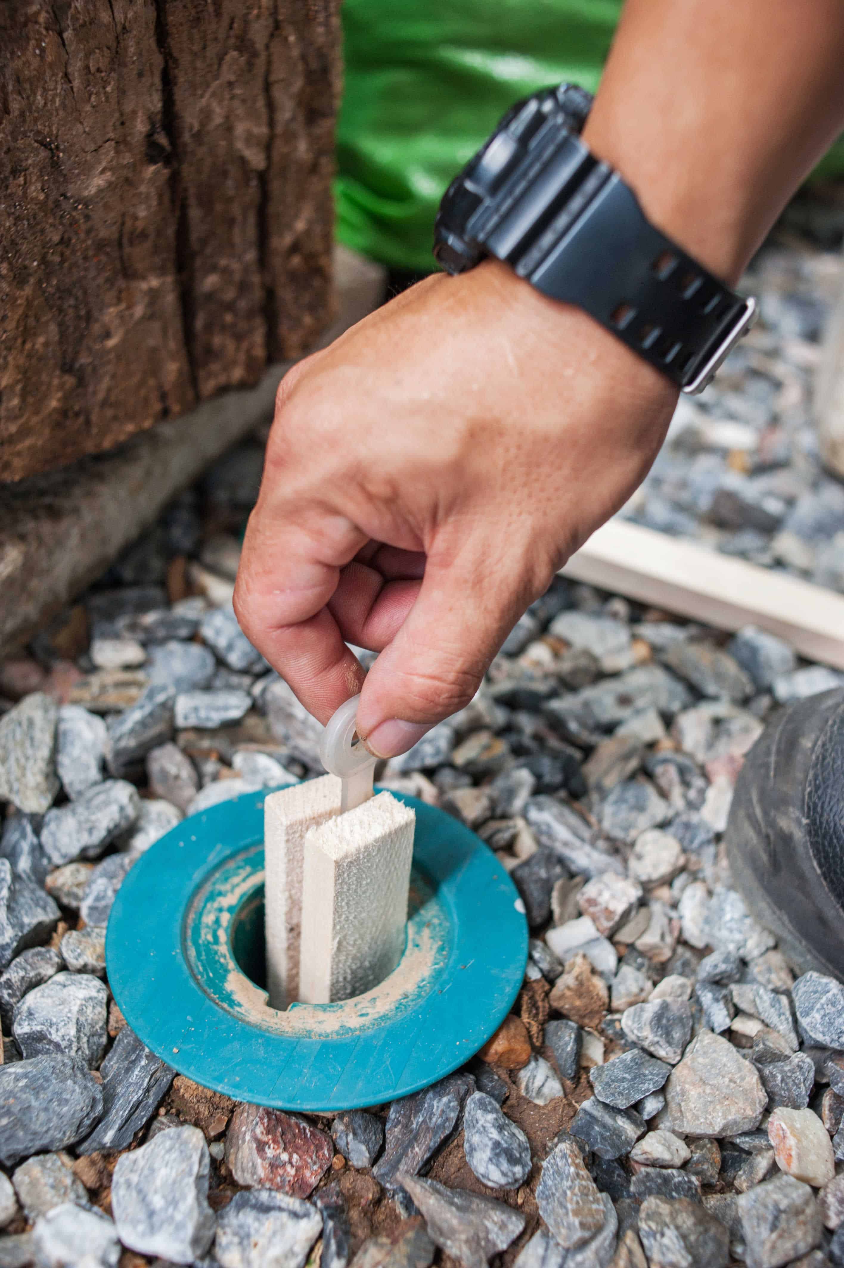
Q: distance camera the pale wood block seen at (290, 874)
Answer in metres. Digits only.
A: 0.471
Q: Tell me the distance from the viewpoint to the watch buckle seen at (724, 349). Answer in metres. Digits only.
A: 0.397
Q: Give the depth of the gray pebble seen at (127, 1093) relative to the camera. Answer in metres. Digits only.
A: 0.447
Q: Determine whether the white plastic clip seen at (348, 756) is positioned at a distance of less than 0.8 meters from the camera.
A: Yep
